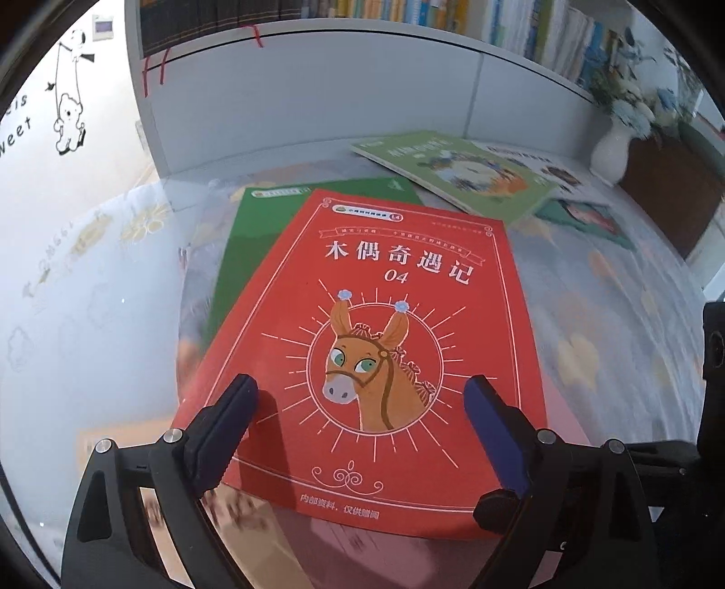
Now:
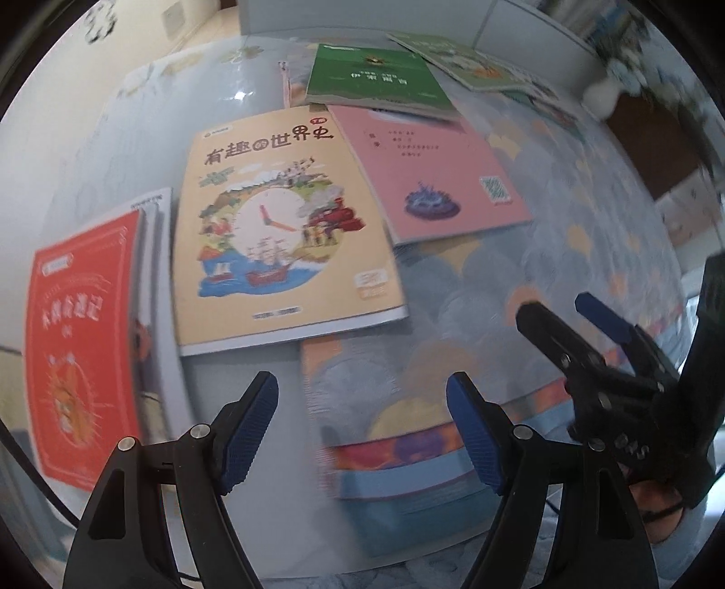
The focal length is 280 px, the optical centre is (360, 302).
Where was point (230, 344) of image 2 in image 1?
out of view
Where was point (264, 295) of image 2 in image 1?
out of view
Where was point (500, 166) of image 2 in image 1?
[580, 419]
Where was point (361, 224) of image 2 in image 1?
out of view
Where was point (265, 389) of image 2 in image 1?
on the gripper
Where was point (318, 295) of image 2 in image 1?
out of view
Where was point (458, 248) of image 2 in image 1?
out of view
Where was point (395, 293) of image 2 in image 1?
out of view
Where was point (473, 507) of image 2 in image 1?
out of view
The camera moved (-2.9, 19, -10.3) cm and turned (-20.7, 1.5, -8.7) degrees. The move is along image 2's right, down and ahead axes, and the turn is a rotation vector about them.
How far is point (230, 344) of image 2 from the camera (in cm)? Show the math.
Same point in image 1: out of view, so can't triangulate
Estimated depth ≈ 17.1 cm
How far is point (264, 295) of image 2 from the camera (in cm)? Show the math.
Same point in image 1: out of view, so can't triangulate
Estimated depth ≈ 17.9 cm
